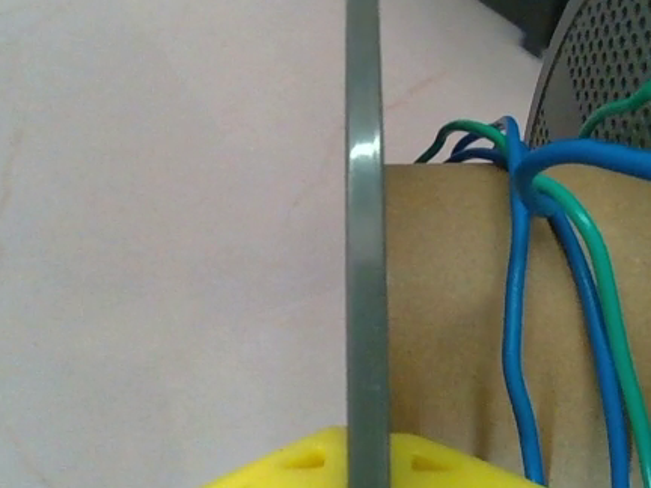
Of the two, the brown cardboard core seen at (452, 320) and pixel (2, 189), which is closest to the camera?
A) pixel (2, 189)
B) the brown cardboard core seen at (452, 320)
B

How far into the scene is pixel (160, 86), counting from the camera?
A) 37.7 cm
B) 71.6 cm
A

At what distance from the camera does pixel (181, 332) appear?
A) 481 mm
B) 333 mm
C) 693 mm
B

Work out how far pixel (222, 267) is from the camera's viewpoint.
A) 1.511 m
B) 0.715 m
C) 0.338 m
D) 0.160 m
C

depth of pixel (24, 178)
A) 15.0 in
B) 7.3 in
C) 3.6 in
A

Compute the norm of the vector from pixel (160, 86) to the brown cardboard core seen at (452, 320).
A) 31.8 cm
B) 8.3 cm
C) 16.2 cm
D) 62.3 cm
A

